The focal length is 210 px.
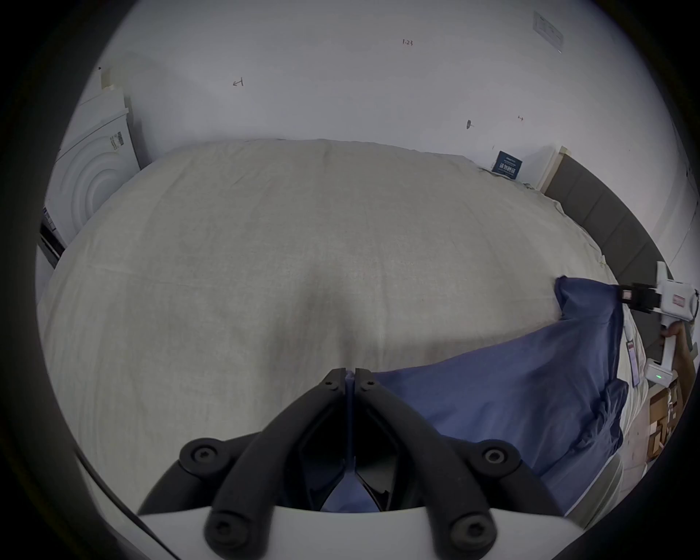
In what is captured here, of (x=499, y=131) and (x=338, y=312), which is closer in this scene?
(x=338, y=312)

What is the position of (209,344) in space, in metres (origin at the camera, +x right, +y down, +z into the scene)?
(-0.150, 0.067, 0.180)

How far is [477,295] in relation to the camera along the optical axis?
259 mm

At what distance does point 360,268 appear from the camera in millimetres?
261

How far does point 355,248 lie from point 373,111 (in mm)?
733

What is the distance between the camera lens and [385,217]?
33.9 cm

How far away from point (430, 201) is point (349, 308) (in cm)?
31.6

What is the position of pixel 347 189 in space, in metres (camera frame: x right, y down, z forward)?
(-0.007, -0.184, 0.390)

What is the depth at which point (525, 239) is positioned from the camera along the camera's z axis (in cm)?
37.8

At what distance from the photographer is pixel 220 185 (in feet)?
1.230

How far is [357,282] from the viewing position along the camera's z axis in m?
0.247

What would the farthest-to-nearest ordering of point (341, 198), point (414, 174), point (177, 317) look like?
point (414, 174)
point (341, 198)
point (177, 317)

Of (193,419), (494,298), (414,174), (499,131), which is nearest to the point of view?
(193,419)

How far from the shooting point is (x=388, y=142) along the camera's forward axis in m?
0.743

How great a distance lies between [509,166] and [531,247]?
2.532ft

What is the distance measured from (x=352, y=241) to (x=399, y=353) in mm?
166

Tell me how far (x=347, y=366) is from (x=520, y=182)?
124.9cm

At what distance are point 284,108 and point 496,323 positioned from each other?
3.160 ft

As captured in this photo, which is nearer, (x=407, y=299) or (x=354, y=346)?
(x=354, y=346)

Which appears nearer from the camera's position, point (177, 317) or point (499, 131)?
point (177, 317)

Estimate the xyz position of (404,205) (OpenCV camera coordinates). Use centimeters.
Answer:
(10.4, -14.6, 37.4)

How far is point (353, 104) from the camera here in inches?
24.50

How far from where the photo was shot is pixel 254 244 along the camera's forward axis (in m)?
0.268
